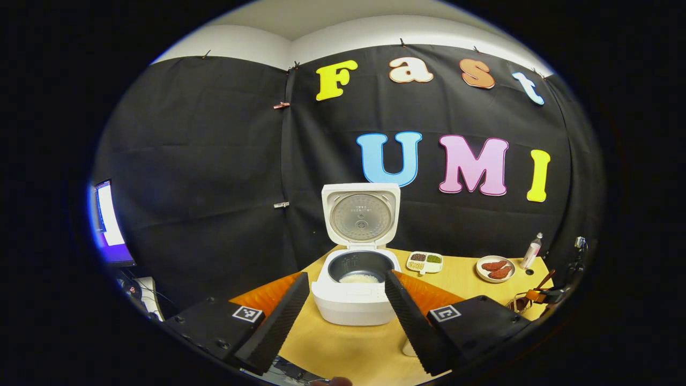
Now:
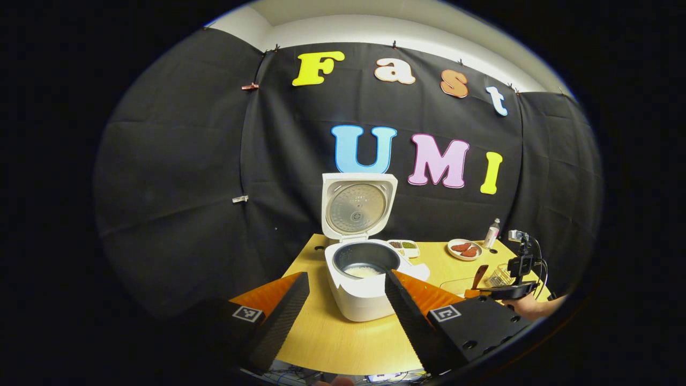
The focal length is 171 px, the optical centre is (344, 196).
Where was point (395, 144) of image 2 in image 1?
[421, 149]
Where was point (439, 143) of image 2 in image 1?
[472, 144]
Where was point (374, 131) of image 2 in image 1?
[398, 137]
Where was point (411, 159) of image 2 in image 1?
[441, 164]
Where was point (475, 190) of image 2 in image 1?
[519, 197]
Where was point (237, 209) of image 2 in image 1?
[278, 213]
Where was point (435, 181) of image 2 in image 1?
[471, 188]
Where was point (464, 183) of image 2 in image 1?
[506, 190]
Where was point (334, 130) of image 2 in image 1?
[359, 139]
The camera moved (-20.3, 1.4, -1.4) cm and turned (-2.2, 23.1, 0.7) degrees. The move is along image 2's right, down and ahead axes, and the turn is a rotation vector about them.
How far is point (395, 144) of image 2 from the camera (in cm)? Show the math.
Match in image 1: (421, 149)
Lens distortion: too large to triangulate
Depth by eye ≈ 79.4 cm
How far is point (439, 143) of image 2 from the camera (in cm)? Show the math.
Match in image 1: (472, 144)
Lens distortion: too large to triangulate
Depth by eye ≈ 77.0 cm
